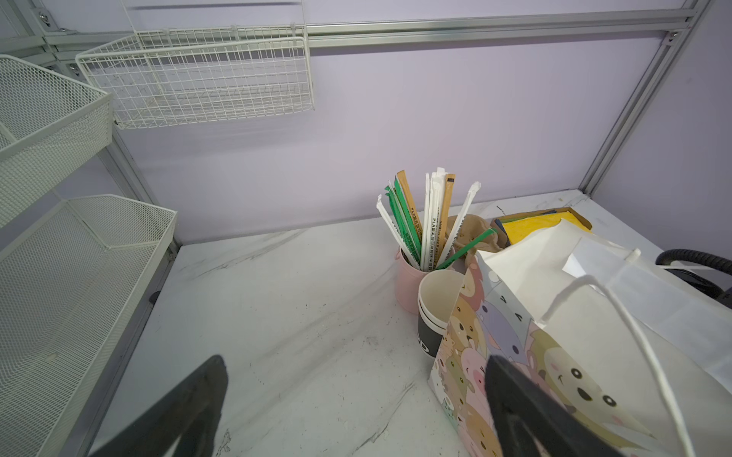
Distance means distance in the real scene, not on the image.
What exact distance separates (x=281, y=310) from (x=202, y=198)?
1.057ft

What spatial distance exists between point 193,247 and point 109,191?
18.5 cm

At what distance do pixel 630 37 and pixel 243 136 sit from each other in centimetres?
85.7

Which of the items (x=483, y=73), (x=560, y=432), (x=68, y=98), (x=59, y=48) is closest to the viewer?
(x=560, y=432)

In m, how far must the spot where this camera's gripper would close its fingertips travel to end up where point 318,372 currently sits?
0.36

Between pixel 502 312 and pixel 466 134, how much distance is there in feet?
1.73

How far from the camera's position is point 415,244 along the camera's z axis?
46.1 cm

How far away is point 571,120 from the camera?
25.86 inches

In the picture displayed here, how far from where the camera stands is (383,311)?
48.7 centimetres

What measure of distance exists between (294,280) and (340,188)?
9.54 inches

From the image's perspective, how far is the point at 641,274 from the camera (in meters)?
0.22

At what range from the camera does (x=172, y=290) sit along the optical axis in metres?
0.53

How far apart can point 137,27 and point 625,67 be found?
3.240ft

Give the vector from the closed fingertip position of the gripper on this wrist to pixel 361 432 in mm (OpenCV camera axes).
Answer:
(2, 216, 258)

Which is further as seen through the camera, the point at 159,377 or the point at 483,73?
the point at 483,73

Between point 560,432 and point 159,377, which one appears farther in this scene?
point 159,377

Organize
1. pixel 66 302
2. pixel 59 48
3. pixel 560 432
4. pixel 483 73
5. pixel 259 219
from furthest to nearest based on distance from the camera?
pixel 259 219, pixel 483 73, pixel 59 48, pixel 66 302, pixel 560 432

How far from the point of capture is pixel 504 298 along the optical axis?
0.637 feet

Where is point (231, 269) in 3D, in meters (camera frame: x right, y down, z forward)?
(-0.284, 0.092, 0.569)

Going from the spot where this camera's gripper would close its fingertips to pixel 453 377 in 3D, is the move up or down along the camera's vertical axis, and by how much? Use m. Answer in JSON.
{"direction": "down", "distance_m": 0.122}

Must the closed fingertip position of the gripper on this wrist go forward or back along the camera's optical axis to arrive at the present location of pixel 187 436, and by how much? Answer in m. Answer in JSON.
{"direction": "back", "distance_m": 0.020}

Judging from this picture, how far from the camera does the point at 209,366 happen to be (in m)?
0.08

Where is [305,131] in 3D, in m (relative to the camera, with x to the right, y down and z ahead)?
(-0.117, -0.188, 0.551)

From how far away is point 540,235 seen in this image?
24.3 centimetres

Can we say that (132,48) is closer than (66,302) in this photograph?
No

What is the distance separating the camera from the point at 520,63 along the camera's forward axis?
0.55 m

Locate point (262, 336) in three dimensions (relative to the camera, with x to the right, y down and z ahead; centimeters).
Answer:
(-17.4, 18.5, 45.7)
